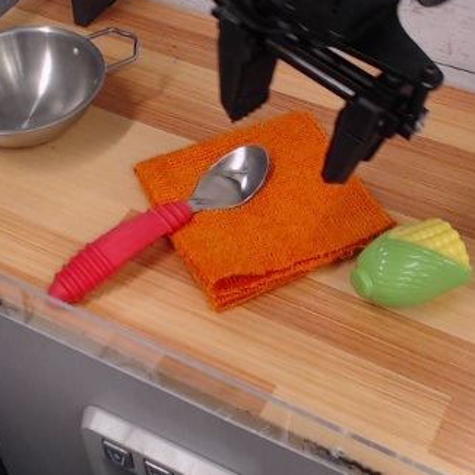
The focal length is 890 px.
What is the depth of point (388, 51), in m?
0.327
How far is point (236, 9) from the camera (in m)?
0.355
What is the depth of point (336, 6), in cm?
31.9
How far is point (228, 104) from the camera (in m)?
0.382
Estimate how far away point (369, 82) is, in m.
0.342
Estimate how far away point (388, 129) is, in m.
0.348
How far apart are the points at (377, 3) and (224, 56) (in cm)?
6.8
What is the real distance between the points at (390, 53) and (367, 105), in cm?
2.1
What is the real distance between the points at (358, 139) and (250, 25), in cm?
6.3
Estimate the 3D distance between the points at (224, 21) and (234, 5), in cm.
0.8
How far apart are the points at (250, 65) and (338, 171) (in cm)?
5.8
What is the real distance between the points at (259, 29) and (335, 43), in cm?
4.2
